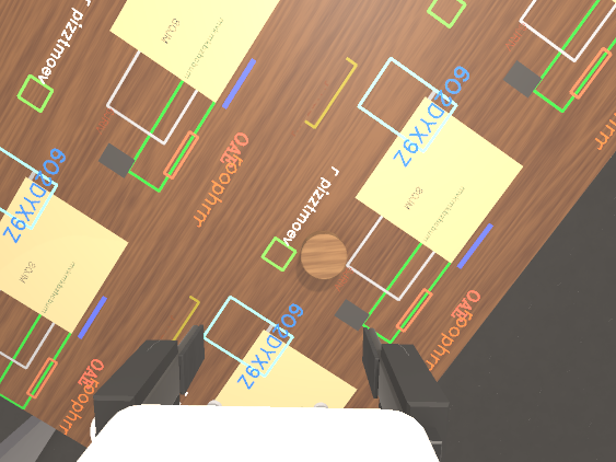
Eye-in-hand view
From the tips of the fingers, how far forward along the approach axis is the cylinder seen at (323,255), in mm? 212
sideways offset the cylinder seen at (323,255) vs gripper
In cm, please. right by 3
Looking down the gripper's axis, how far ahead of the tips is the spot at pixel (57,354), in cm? 23
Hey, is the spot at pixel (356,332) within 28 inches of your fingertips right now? yep
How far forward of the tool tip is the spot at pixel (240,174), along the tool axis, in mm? 240
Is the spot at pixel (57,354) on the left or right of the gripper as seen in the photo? left
